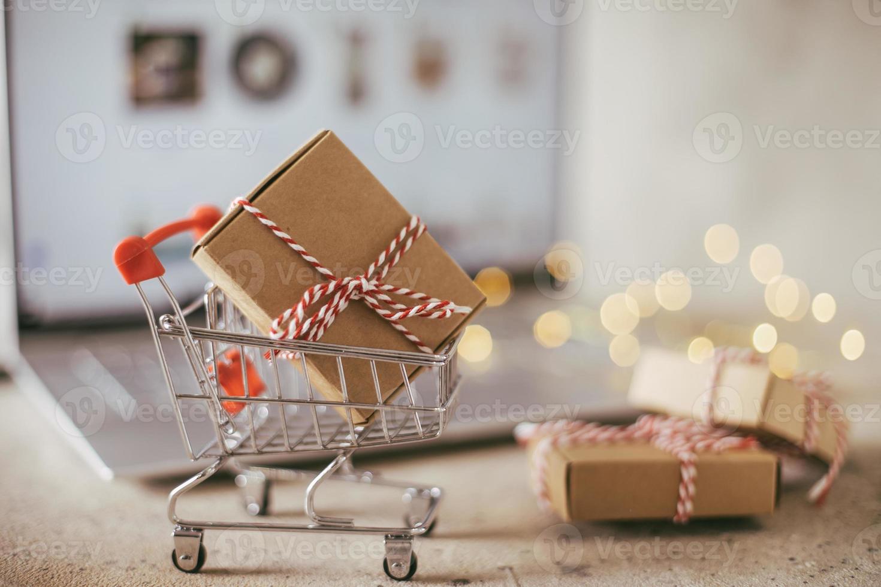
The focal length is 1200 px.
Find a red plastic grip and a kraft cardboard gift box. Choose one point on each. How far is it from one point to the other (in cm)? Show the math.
Red plastic grip: pixel (142, 247), depth ≈ 32.7 cm
Kraft cardboard gift box: pixel (340, 247), depth ≈ 34.5 cm
Difference across the image ≈ 5.3 cm
Depth difference = 34.5 - 32.7 = 1.8 cm
Total distance = sqrt(difference across the image^2 + depth difference^2) = sqrt(5.3^2 + 1.8^2) = 5.6 cm
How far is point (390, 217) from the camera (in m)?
0.35
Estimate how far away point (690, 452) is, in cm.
37.9
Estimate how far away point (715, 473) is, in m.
0.38
